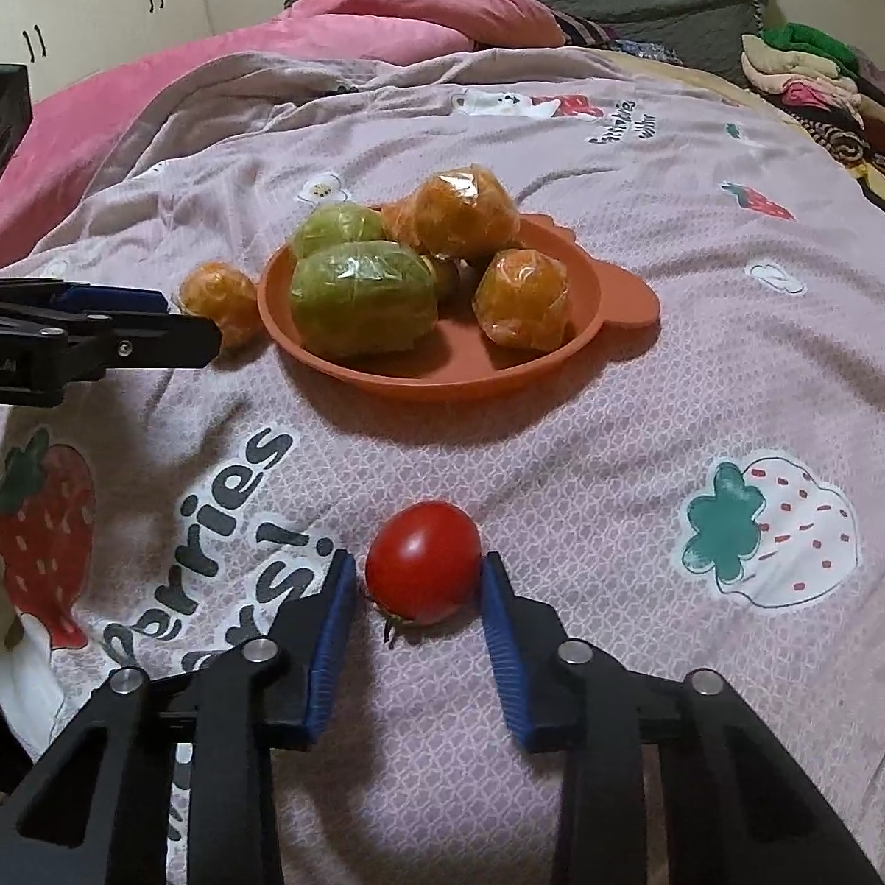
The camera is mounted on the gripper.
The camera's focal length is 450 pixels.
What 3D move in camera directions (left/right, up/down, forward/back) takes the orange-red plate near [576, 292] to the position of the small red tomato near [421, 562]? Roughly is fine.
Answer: 0.06 metres left; 0.09 metres down; 0.05 metres back
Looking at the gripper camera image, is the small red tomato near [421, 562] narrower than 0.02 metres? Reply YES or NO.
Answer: NO
